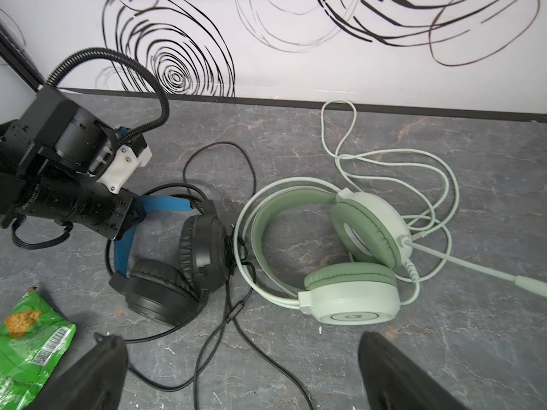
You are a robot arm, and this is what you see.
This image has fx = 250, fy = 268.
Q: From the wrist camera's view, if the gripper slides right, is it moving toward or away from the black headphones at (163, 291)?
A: away from
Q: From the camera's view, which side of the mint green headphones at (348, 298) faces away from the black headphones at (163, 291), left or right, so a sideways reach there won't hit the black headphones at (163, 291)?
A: right
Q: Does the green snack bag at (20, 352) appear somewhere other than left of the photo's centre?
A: no
